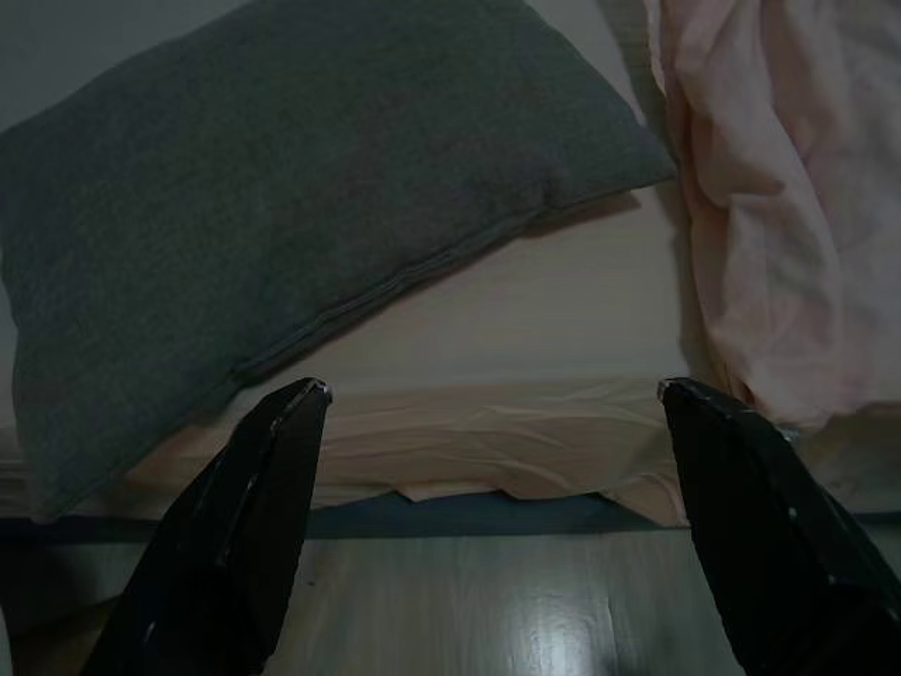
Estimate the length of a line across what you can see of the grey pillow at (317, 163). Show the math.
Physical size ≈ 37.5 cm
Edge pixels: (17, 330), (556, 32)
Apparent size = sqrt((556 - 17)^2 + (330 - 32)^2) = 616 px
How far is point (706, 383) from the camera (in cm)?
33.1
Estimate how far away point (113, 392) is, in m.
0.298
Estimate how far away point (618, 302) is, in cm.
37.9
